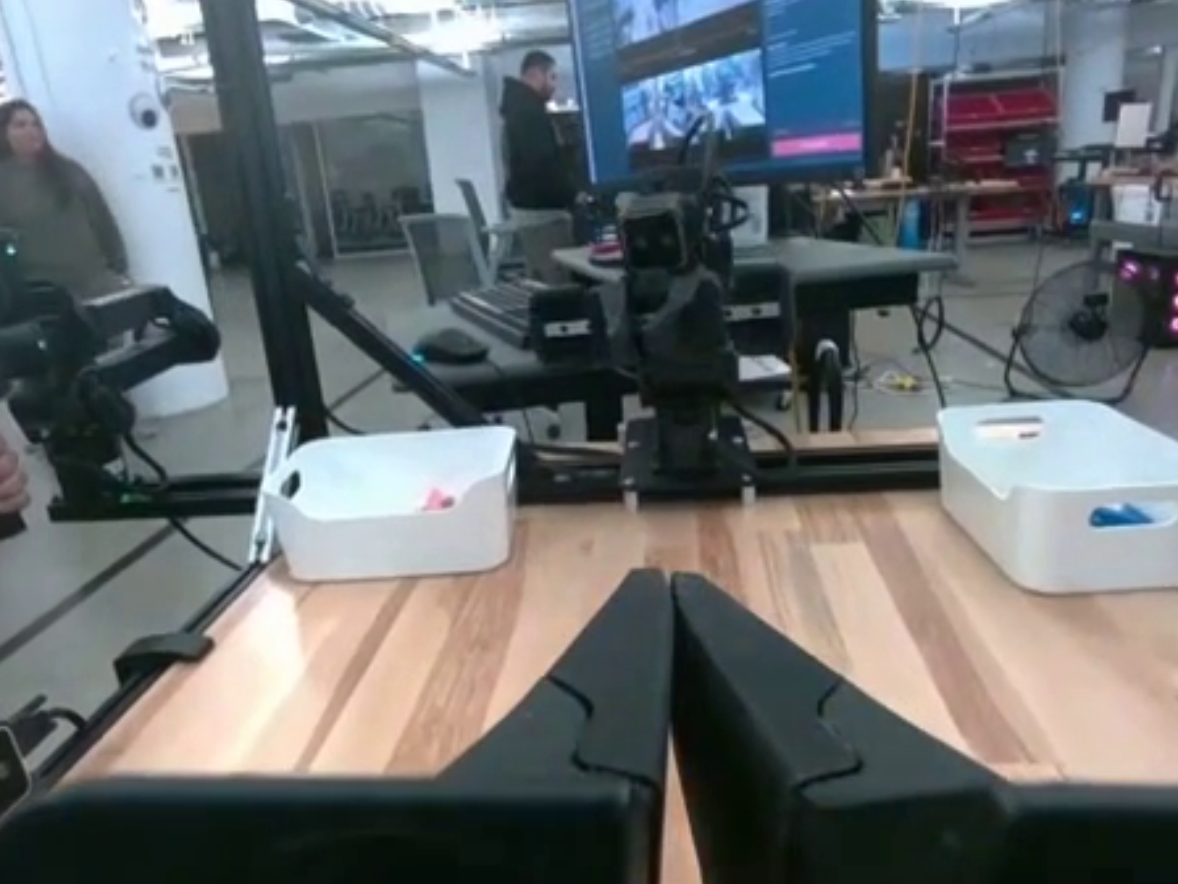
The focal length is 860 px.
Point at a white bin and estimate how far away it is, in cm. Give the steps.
Position in the image: (361, 532)
Edge pixels: (273, 514), (512, 497)
Apparent span = √((512 - 273)² + (514 - 497)²) = 240 px
Physical span ≈ 18.5 cm
Distance = focal length · physical span / apparent span = 860 · 18.5 / 240 = 66.3 cm
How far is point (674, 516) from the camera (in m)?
0.765
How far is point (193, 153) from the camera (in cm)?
362.2
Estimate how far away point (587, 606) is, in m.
0.619
